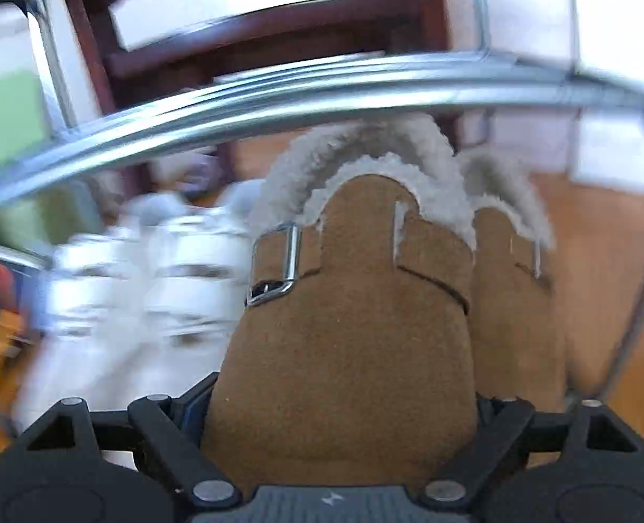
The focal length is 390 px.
camera to pixel (136, 305) distance pls
Round it.
Answer:
Around 22 centimetres.
I need to know: is pixel (140, 49) nearer the camera than pixel (212, 516) is? True or false?
Answer:
False.
As seen in the photo, which lies farther from the camera: pixel (637, 156) or pixel (114, 393)?
Answer:
It's pixel (637, 156).
